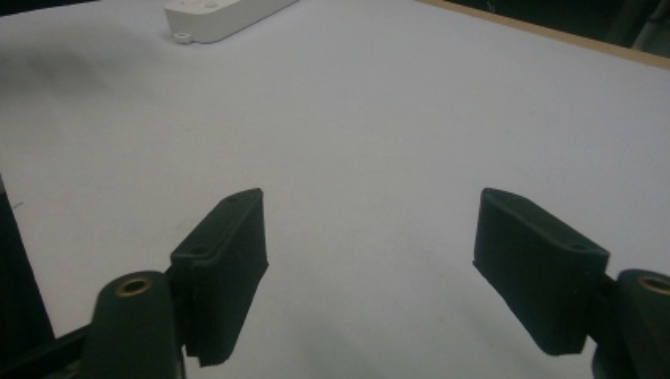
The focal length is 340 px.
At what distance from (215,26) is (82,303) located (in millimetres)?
324

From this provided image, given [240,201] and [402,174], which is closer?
[240,201]

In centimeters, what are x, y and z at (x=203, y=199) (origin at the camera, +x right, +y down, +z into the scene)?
(-7.9, 0.6, 20.6)

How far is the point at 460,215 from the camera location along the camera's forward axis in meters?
0.197

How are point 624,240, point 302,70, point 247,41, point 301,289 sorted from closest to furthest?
point 301,289, point 624,240, point 302,70, point 247,41

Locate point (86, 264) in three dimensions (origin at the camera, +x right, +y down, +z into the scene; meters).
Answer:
(-0.125, 0.038, 0.171)

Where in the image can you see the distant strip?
[225, 15]

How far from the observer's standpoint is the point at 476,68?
33.7 cm

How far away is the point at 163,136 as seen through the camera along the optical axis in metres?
0.252

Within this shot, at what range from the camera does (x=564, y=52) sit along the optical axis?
363 mm

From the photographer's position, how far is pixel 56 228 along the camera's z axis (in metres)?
0.188

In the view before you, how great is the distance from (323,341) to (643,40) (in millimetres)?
1737

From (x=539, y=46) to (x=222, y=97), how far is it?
0.341 metres

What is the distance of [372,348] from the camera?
0.143 m

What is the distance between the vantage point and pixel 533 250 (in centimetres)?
7.9

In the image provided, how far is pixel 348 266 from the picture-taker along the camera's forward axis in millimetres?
172

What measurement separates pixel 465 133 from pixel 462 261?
120 mm

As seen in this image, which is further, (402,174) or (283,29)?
(283,29)
